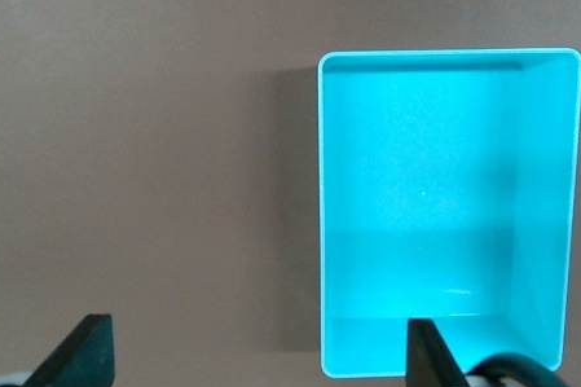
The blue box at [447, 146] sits 44 centimeters from the gripper's fingertips.
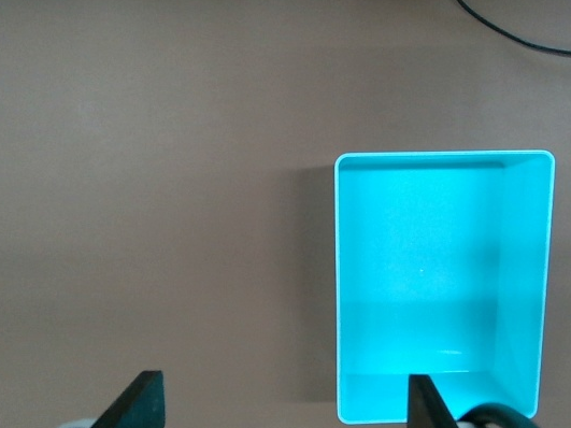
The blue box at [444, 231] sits 44 centimeters from the gripper's fingertips.
